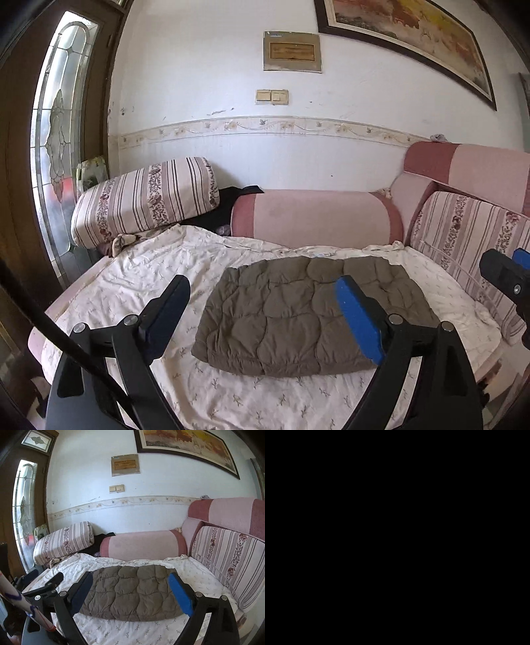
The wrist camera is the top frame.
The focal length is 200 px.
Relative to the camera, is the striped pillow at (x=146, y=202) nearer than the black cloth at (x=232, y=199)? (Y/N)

Y

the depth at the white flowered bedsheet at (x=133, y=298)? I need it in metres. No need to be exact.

About 0.48m.

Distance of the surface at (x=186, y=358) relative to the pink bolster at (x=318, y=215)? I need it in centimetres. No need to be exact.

It's about 72cm.

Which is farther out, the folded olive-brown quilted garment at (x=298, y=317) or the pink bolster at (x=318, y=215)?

The pink bolster sits farther back.

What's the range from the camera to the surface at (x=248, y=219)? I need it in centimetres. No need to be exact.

It's roughly 86cm from the lens.

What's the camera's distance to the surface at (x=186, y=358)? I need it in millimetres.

324mm, roughly.

